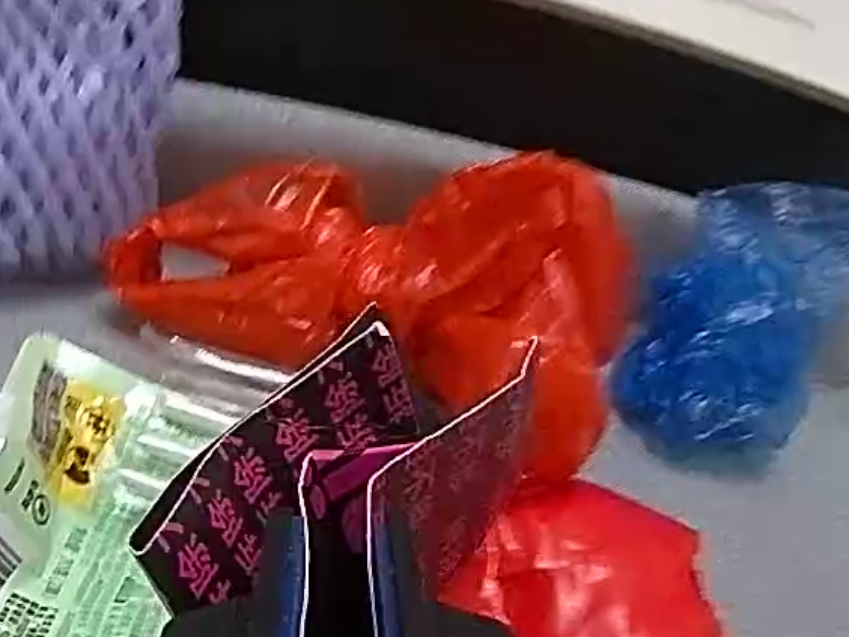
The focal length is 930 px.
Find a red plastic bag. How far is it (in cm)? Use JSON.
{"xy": [512, 252], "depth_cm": 21.2}
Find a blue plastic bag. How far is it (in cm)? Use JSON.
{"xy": [714, 374], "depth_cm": 25.7}
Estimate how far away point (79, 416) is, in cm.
21.7
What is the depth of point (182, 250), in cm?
26.4
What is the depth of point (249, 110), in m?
0.28
